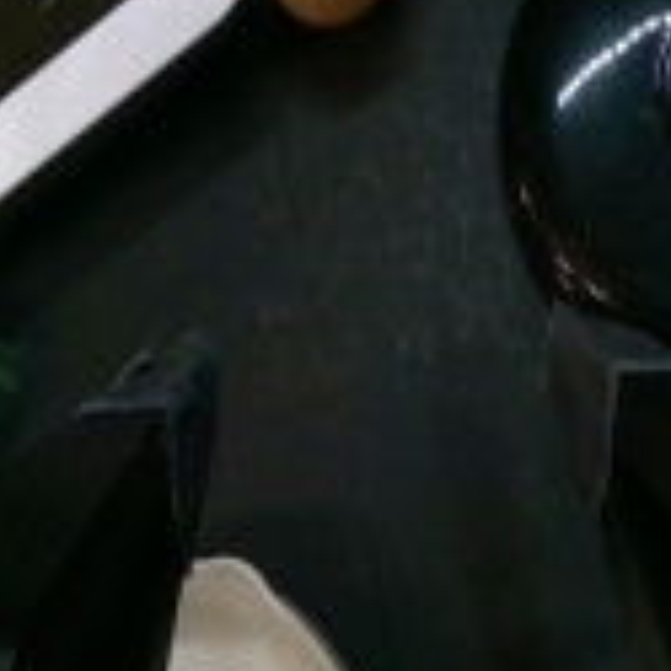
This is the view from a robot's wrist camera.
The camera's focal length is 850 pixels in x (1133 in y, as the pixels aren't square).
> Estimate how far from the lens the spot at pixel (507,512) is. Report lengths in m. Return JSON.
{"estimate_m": 0.217}
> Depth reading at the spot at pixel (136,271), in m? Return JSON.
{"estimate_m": 0.251}
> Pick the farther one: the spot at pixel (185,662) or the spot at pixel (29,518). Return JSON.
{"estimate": "spot at pixel (185,662)"}
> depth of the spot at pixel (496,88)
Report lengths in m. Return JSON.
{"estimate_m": 0.235}
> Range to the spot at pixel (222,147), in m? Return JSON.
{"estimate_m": 0.252}
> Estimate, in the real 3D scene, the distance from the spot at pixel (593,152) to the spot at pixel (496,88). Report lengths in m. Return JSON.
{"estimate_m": 0.034}
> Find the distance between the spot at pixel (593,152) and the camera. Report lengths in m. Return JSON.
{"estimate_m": 0.216}
